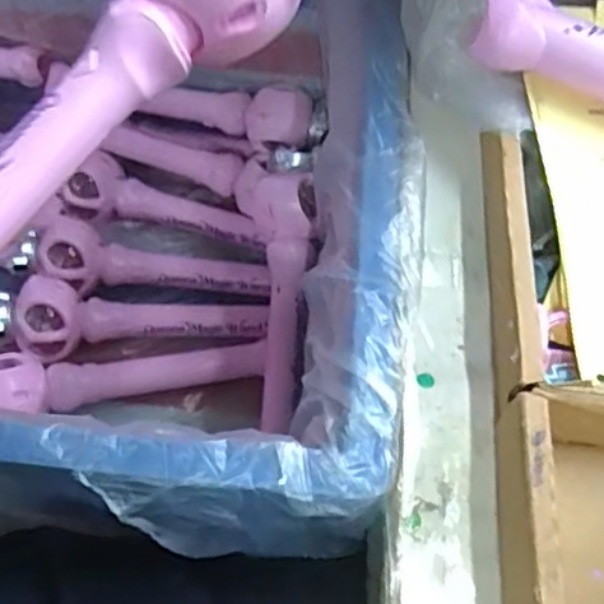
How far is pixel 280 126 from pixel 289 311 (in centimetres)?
22.6

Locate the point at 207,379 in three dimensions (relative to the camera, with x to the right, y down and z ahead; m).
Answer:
(-0.107, 0.085, 0.822)

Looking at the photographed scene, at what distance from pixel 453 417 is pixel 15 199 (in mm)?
265

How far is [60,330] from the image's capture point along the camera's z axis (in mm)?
796

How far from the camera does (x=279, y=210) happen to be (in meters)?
0.807

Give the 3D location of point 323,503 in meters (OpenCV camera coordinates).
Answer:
(0.009, 0.103, 0.388)

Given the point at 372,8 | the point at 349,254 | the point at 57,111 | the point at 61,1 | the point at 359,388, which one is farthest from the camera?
the point at 61,1

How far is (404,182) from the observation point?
0.476 m

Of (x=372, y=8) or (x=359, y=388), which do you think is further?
(x=372, y=8)

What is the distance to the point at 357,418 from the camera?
1.330 ft

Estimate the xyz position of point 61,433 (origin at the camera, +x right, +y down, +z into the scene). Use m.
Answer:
(-0.131, 0.072, 0.394)

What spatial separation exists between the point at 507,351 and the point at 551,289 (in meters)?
0.063

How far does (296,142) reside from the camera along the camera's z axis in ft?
2.871

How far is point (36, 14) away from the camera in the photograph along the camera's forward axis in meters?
0.829

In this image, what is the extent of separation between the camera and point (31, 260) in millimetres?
836

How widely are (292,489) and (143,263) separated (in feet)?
1.708

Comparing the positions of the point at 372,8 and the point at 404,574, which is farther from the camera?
the point at 372,8

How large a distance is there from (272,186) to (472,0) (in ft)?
1.165

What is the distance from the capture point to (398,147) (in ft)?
1.631

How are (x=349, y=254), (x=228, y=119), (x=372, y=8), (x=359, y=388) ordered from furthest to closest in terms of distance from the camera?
1. (x=228, y=119)
2. (x=372, y=8)
3. (x=349, y=254)
4. (x=359, y=388)

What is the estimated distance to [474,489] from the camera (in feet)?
1.373

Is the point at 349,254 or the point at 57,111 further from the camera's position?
the point at 349,254

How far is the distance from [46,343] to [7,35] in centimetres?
37.6
